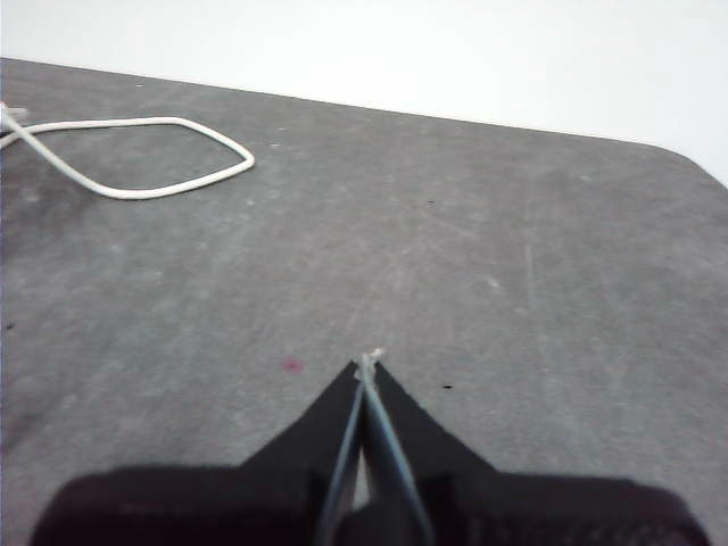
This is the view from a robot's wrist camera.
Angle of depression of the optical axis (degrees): 34
